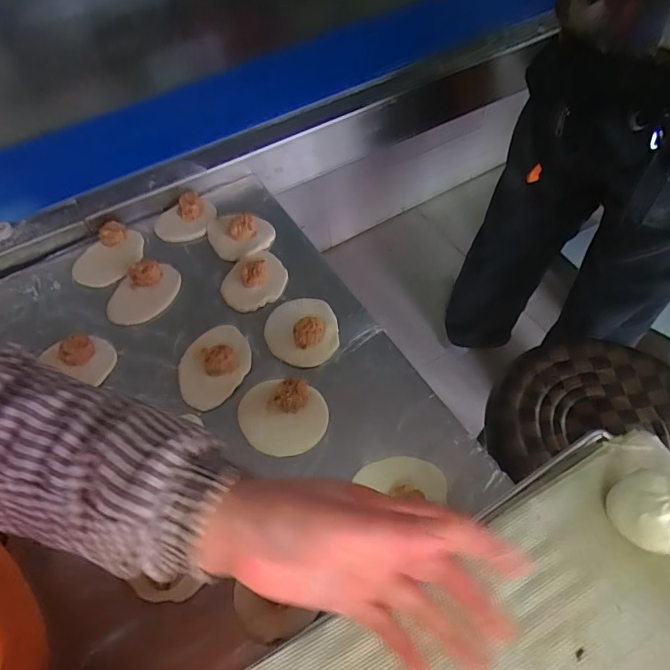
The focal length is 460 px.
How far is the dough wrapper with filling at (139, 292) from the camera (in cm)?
66.3
